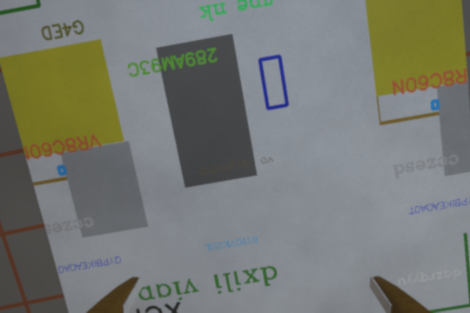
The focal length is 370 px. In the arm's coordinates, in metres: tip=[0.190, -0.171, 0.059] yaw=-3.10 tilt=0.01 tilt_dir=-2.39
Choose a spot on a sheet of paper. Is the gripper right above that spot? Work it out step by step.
Sheet of paper: at (248, 150)
Going straight down, the gripper lands at: (252, 241)
Offset right in the picture ~ -0.001 m
Offset up in the picture ~ 0.045 m
Picture right, in the arm's axes = (cos(yaw), sin(yaw)) = (cos(-3.10), sin(-3.10)) = (-0.999, -0.042)
Picture up, in the arm's axes = (-sin(yaw), cos(yaw)) = (0.042, -0.999)
Move = offset right * picture right + offset up * picture up = -0.001 * (-0.999, -0.042) + 0.045 * (0.042, -0.999) = (0.003, -0.045) m
New position = tip + move = (0.190, -0.171) + (0.003, -0.045) = (0.193, -0.216) m
Distance to move = sqrt(0.003**2 + (-0.045)**2) = 0.045 m
Lined up (within 0.02 m)? 0.045 >= 0.02, so no
